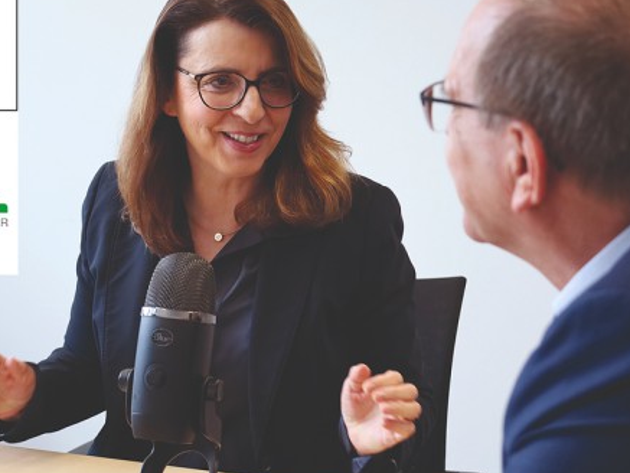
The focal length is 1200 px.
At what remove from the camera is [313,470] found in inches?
85.9

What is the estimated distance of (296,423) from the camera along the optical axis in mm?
2192

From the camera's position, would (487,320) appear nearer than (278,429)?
No

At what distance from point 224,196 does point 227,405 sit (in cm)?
41

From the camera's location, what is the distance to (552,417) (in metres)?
1.06

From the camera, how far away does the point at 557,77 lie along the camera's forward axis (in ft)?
3.69

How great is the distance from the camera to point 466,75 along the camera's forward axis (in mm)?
1244

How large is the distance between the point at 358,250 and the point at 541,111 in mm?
1107

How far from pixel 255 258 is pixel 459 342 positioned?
1499 mm

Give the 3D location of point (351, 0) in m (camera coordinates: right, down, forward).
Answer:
(0.11, -0.73, 3.68)

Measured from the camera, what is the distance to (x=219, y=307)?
88.3 inches

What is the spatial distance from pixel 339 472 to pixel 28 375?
0.59 metres

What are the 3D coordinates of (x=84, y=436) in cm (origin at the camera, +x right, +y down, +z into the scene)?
(-80, 69, 417)

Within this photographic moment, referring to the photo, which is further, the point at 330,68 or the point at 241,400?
the point at 330,68

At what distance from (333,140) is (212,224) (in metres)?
0.29

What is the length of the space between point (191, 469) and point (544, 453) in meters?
1.02

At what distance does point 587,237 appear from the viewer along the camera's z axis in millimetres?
1211

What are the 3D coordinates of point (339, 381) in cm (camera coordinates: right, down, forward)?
(5, 27, 224)

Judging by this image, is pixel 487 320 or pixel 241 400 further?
pixel 487 320

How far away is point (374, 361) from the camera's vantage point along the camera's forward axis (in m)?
2.23

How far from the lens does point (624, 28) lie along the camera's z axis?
110 centimetres
